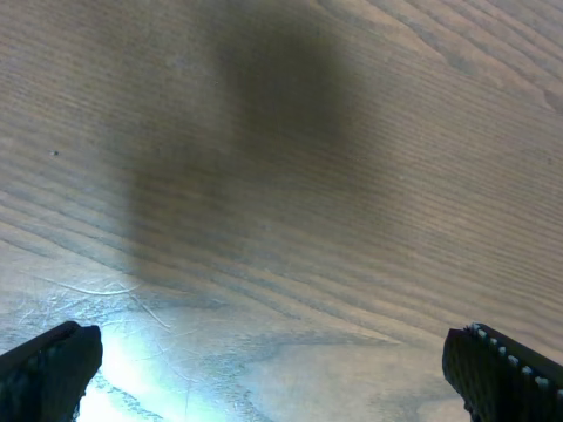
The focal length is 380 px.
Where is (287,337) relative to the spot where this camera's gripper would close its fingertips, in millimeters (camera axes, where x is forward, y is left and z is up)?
(119, -6, -37)

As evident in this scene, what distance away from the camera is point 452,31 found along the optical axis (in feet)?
0.830

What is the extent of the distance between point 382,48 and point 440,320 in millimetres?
174

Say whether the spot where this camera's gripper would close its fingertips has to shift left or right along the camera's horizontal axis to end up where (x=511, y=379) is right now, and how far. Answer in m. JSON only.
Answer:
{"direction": "right", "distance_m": 0.048}

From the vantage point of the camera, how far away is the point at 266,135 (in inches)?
8.58

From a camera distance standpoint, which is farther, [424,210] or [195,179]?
[424,210]

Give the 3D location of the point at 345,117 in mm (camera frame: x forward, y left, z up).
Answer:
(230, -38, 56)

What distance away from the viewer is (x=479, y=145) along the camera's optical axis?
0.827ft

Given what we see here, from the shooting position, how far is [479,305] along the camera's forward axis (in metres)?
0.245

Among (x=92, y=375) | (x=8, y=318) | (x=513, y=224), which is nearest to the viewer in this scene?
(x=92, y=375)

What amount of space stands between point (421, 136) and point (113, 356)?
21.9cm

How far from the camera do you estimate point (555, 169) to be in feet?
0.874

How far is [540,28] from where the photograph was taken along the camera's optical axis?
0.271 metres

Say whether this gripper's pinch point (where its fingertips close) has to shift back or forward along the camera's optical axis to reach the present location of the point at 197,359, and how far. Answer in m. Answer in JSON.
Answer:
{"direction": "forward", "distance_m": 0.106}

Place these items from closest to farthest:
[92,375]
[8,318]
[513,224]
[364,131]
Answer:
1. [92,375]
2. [8,318]
3. [364,131]
4. [513,224]

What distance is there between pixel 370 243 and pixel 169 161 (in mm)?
125

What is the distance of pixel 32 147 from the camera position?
0.188m

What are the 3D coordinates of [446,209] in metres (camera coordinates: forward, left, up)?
(0.243, -0.104, 0.001)

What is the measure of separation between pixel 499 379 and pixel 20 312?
20.2 centimetres

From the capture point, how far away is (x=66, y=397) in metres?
0.083

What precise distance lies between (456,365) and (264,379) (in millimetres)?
137

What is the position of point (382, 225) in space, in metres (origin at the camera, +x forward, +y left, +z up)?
(0.232, -0.061, -0.009)

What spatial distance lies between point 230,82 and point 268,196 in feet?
0.222

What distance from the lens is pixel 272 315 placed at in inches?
8.36

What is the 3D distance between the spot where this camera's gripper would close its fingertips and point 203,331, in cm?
11.9

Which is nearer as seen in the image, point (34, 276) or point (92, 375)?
point (92, 375)
